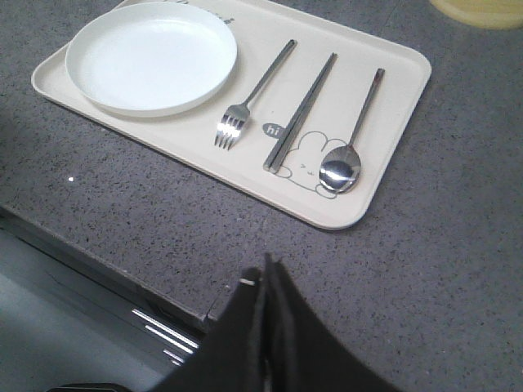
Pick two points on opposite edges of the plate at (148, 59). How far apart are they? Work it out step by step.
Actual size ~ 18.3 cm
Opposite edges: (65, 59), (235, 59)
Apparent size = 235 - 65 = 170 px
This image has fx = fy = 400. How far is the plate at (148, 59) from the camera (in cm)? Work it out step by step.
Depth = focal length * actual size / apparent size = 400 * 18.3 / 170 = 43.1 cm
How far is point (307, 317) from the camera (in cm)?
8.4
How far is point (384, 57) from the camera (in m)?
0.48
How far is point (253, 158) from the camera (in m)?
0.39
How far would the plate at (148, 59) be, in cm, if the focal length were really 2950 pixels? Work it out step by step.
Depth = focal length * actual size / apparent size = 2950 * 18.3 / 170 = 317.6 cm
